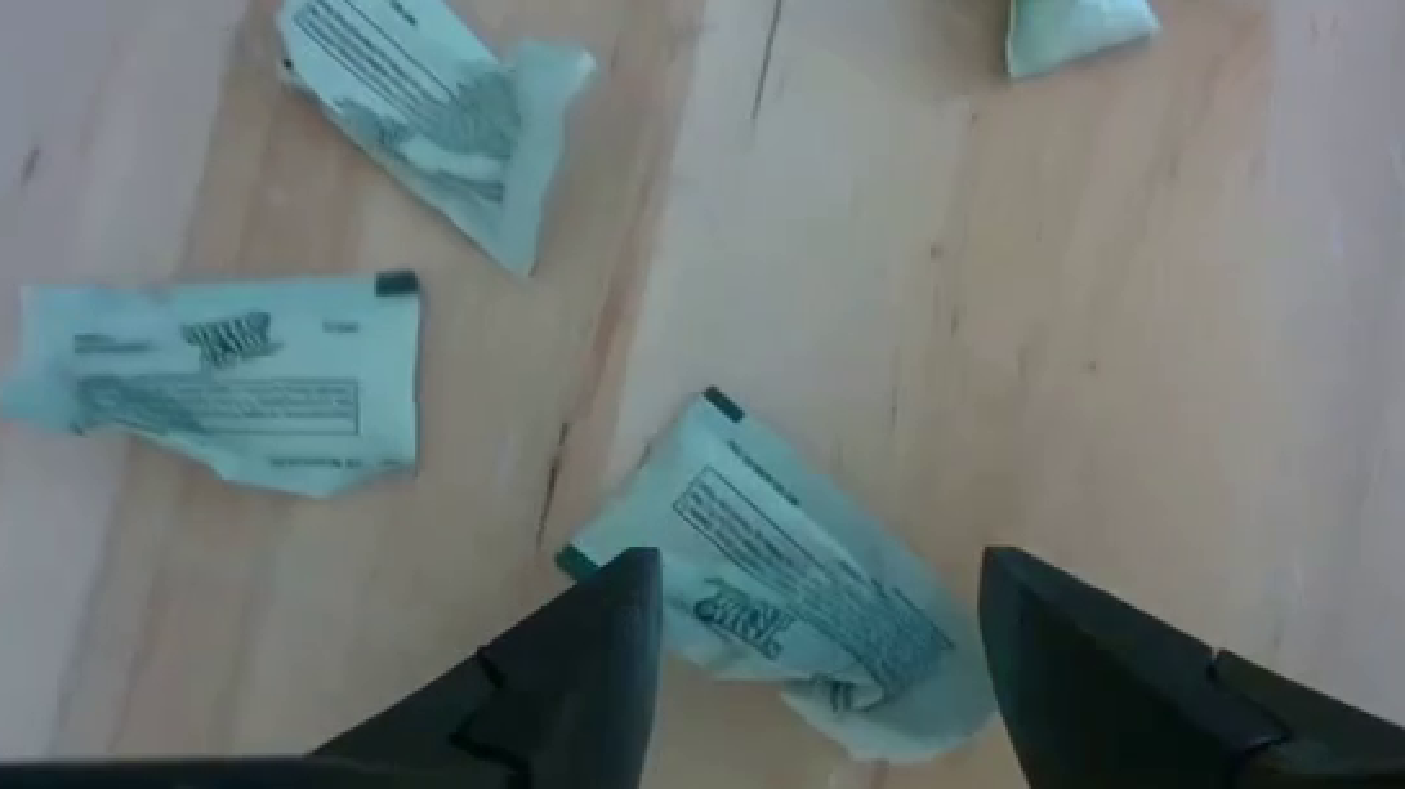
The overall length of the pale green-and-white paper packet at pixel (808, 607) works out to 5.9 cm.
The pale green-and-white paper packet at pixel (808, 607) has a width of 2.8 cm.
